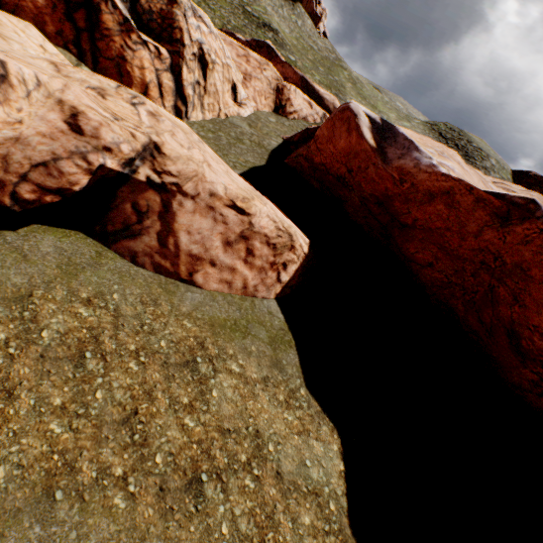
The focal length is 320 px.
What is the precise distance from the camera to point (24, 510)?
235 inches

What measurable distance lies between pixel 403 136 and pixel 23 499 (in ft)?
65.7

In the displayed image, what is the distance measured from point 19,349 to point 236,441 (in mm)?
5914

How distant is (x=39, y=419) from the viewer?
22.8ft

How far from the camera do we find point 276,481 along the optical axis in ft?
27.4

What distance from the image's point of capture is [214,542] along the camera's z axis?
275 inches

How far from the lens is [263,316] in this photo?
12.0 m

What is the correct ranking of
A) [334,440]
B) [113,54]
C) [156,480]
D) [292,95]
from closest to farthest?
[156,480] → [334,440] → [113,54] → [292,95]

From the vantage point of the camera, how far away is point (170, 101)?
19.2 meters

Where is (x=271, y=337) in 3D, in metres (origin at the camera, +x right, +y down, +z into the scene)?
(-0.04, 2.38, 11.50)

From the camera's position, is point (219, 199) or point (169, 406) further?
point (219, 199)

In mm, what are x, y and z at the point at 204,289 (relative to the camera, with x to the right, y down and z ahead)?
(-2493, 672, 11672)

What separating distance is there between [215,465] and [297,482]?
232cm

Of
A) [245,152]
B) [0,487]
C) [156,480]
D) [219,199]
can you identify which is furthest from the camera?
[245,152]

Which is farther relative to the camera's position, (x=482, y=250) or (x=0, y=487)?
(x=482, y=250)

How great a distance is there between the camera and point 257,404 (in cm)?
953

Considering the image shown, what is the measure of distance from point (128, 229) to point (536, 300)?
51.9 feet

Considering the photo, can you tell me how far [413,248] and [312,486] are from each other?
13.0m

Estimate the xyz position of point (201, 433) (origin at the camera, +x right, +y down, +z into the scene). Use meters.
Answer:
(-1.85, 4.24, 8.32)

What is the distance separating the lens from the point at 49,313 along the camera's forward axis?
846cm

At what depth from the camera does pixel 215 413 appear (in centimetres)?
883

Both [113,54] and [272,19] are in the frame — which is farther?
[272,19]

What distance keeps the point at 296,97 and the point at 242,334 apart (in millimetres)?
27364
